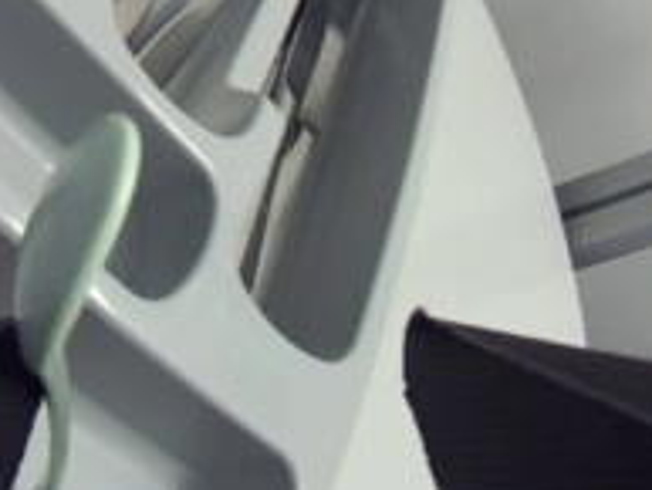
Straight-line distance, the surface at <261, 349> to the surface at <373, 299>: 5.2 centimeters.
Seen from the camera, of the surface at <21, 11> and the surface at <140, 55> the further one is the surface at <140, 55>.
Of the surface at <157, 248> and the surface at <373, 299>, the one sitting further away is the surface at <373, 299>.
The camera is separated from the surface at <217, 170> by 19.8 centimeters.
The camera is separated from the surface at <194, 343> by 18.2 centimeters.
